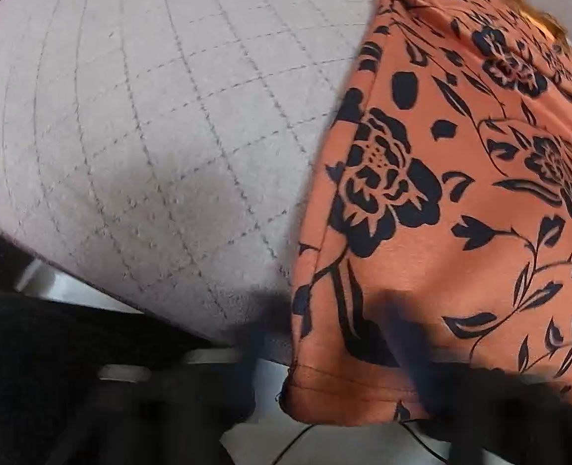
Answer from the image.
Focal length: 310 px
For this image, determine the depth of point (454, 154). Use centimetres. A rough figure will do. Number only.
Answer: 13
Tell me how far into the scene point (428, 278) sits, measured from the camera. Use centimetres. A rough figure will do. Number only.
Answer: 10
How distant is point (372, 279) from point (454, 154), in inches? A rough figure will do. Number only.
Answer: 3
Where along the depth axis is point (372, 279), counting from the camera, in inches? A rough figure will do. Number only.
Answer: 4
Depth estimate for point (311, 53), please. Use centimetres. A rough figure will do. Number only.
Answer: 14
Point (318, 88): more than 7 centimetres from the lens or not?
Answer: yep
